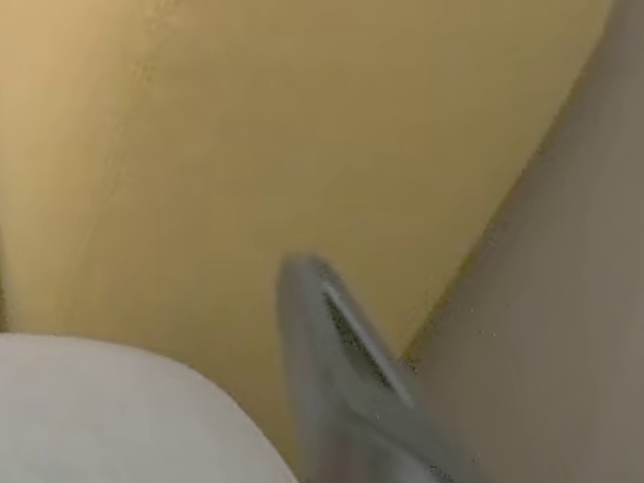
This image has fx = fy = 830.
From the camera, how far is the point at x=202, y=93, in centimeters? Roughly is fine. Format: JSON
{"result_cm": 44}
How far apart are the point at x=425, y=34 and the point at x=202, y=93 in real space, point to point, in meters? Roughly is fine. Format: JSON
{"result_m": 0.12}
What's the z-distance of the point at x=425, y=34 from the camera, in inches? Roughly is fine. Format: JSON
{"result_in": 19}
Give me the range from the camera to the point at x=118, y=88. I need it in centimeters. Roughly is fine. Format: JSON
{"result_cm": 44}
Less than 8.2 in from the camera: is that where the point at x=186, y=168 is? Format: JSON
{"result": false}
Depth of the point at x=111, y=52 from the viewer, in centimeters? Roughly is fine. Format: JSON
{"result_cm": 44}
